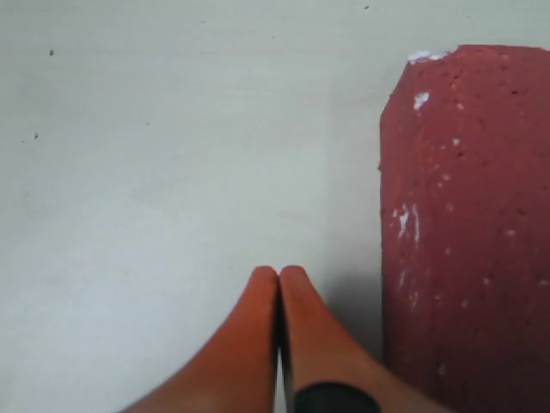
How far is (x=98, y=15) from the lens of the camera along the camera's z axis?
7.66 inches

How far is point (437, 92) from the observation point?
0.124m

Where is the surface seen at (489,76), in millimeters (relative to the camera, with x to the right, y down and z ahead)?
(62, -32, 123)

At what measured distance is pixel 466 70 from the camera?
12.4 centimetres

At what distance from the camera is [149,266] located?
16.1 cm

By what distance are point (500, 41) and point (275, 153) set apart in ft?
0.363

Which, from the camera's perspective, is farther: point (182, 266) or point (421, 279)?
point (182, 266)

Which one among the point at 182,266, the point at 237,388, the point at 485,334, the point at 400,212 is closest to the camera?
the point at 237,388

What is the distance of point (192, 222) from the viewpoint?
0.165 m

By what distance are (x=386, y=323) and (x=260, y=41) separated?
12.7 centimetres

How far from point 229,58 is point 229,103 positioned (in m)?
0.022

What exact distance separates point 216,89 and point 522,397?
0.486ft

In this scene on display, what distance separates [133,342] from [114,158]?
0.072 metres

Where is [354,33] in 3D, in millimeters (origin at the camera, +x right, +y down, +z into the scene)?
(36, -68, 189)

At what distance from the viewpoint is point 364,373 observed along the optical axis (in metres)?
0.068

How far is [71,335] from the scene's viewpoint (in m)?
0.154

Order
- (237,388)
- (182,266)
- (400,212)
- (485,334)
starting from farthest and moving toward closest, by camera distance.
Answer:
(182,266), (400,212), (485,334), (237,388)

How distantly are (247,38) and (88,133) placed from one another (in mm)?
80

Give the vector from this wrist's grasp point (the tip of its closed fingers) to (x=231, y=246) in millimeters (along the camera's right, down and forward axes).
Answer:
(-18, -9, 43)

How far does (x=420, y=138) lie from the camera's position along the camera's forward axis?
0.397 ft

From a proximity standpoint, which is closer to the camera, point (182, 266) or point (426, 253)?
point (426, 253)

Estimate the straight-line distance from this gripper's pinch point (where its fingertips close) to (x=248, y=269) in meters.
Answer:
0.042

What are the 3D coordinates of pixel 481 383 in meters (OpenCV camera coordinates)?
(0.048, 0.046, 0.100)

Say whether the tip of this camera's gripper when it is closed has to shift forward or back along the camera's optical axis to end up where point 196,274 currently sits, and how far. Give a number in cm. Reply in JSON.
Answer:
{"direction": "forward", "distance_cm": 4.0}

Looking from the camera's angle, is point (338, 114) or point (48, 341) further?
point (338, 114)

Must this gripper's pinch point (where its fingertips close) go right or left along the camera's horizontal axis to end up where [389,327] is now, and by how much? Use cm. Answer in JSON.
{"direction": "right", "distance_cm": 3.7}

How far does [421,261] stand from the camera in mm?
113
